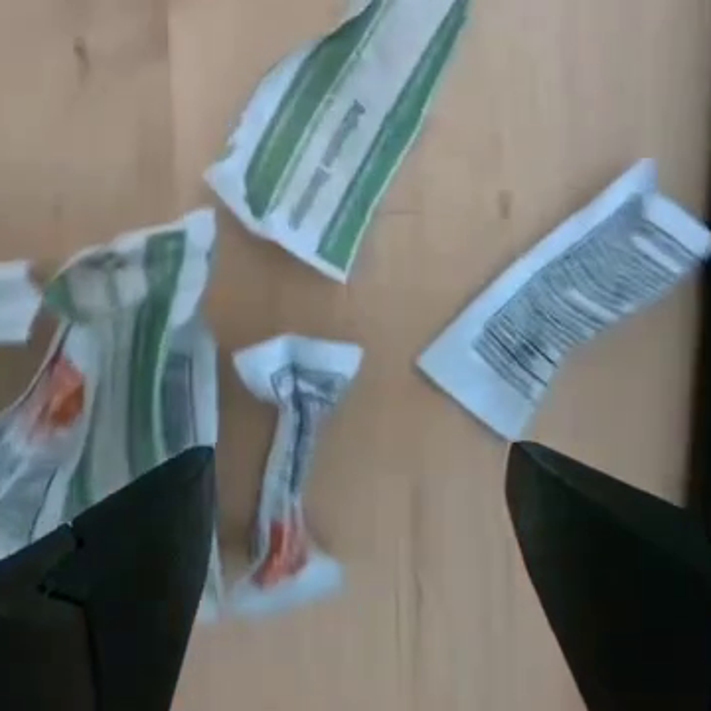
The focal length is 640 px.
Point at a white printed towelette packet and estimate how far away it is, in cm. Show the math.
Pixel: (625, 247)
Edges: (460, 403), (670, 202)
Size in the image = √((670 − 460)² + (403 − 202)²) = 291 px
Physical size ≈ 6.1 cm
Depth = focal length × physical size / size in the image = 640 × 6.1 / 291 = 13.4 cm
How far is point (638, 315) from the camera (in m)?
0.14
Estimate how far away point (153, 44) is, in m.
0.12
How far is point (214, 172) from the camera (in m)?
0.12
